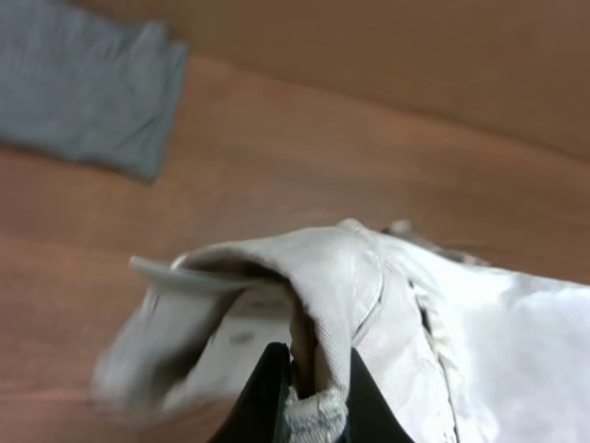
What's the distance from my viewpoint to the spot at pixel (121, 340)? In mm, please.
485 mm.
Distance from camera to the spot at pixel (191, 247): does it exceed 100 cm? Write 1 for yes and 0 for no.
0
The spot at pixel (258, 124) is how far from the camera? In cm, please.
66.7 cm.
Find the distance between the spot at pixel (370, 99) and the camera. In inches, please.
29.7 in.
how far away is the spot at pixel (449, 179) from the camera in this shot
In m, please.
0.722 m.
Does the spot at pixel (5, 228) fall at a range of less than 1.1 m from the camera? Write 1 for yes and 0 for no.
1
